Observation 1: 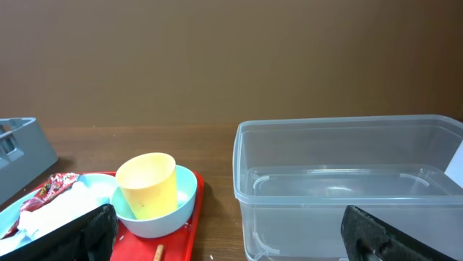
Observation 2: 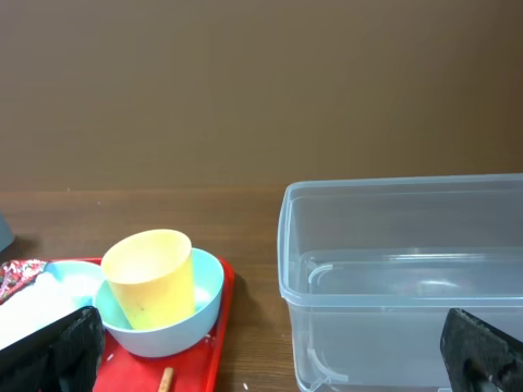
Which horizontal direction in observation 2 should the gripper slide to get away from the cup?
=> right
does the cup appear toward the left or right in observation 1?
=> left
